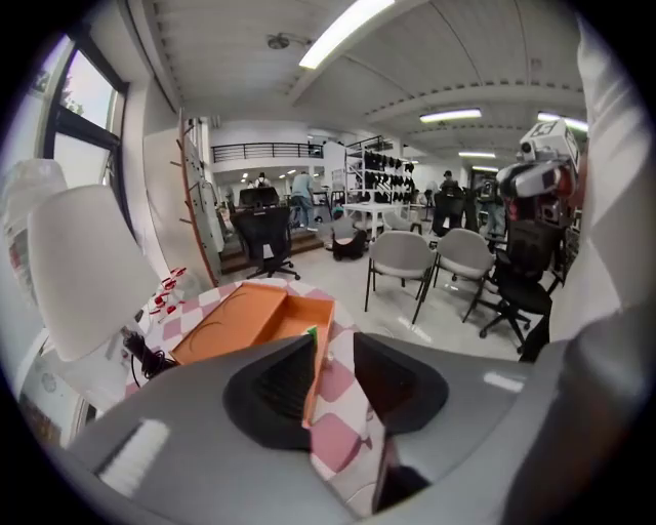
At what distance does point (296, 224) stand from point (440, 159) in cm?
552.0

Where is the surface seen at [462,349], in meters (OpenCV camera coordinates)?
(0.987, 0.675, 0.845)

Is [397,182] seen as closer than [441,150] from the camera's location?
Yes

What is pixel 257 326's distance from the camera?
26.0 cm

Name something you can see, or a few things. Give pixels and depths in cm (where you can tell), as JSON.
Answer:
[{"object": "package", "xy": [310, 330]}, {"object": "container", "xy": [246, 318], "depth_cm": 27.6}]

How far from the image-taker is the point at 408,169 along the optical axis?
11.318 ft

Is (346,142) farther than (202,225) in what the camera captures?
Yes

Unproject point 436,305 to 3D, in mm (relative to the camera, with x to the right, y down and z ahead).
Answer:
(1037, 454, 1316)

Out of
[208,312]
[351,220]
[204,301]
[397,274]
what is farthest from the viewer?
[351,220]

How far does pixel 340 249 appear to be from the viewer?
213.3 centimetres

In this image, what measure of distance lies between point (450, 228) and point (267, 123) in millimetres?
7826

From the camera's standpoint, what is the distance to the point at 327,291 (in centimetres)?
162.8

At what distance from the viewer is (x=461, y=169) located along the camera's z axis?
3952 millimetres

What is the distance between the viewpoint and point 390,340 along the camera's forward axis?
7.7cm

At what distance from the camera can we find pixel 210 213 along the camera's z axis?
196.0cm

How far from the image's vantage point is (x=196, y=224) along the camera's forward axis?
83.0cm

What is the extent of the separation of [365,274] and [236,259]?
194.9cm

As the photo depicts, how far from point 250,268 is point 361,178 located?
272.7cm
